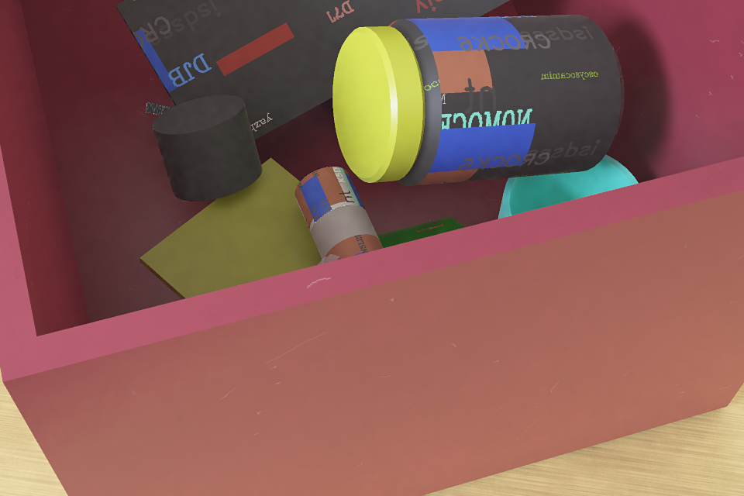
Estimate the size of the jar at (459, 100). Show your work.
Physical size ~ 12.4 cm
Edges: (333, 104), (624, 96)
Size in the image = sqrt((624 - 333)**2 + (104 - 96)**2) = 291 px
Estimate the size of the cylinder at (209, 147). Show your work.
Physical size ~ 4.1 cm
Edges: (163, 161), (253, 135)
Size in the image = sqrt((253 - 163)**2 + (161 - 135)**2) = 94 px
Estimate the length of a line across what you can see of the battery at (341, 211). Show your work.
Physical size ~ 2.5 cm
Edges: (308, 226), (362, 203)
Size in the image = sqrt((362 - 308)**2 + (226 - 203)**2) = 59 px
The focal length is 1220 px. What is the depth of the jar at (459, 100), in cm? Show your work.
Distance = focal length * physical size / size in the image = 1220 * 12.4 / 291 = 52.0 cm
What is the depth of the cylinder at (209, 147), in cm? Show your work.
Distance = focal length * physical size / size in the image = 1220 * 4.1 / 94 = 53.2 cm
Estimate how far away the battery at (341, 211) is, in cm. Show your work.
Distance = focal length * physical size / size in the image = 1220 * 2.5 / 59 = 51.7 cm
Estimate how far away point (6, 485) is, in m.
0.57
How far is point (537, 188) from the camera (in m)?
0.60
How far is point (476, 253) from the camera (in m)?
0.38
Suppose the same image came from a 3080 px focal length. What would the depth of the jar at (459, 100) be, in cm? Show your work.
Distance = focal length * physical size / size in the image = 3080 * 12.4 / 291 = 131.2 cm
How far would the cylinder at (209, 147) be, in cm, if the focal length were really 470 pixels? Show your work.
Distance = focal length * physical size / size in the image = 470 * 4.1 / 94 = 20.5 cm
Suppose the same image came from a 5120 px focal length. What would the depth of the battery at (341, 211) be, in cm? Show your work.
Distance = focal length * physical size / size in the image = 5120 * 2.5 / 59 = 216.9 cm
